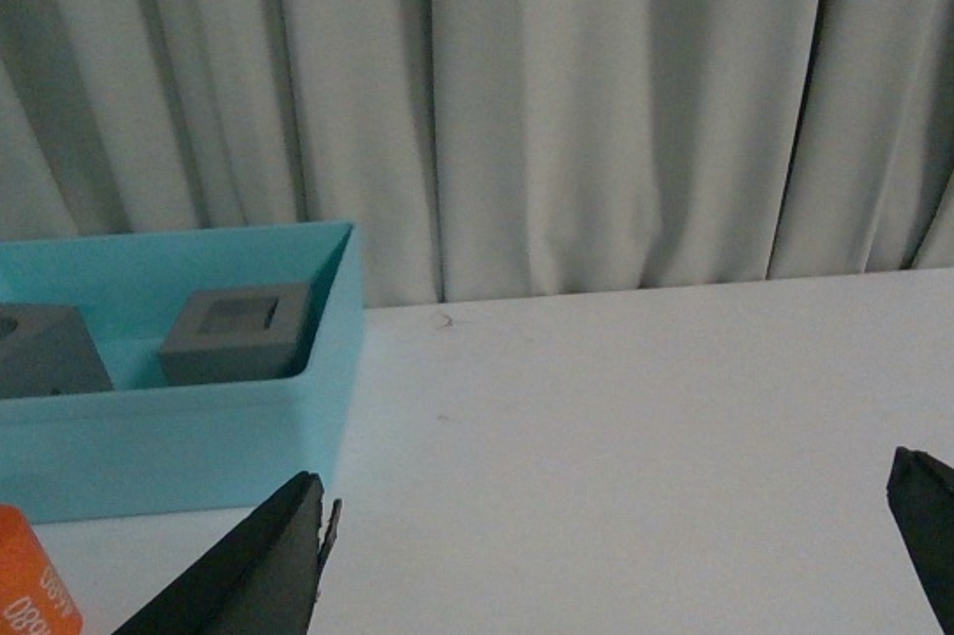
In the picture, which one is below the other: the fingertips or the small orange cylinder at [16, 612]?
The small orange cylinder at [16, 612].
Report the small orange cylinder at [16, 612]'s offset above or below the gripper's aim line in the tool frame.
8.9 in down.
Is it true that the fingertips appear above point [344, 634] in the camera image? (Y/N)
Y.
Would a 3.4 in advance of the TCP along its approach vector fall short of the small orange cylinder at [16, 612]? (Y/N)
Y.
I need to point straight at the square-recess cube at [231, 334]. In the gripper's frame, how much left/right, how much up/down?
8.3 in to the left, 7.2 in down.
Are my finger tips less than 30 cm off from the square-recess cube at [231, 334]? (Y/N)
N.
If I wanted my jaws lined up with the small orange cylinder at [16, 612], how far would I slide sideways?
10.1 in to the left.
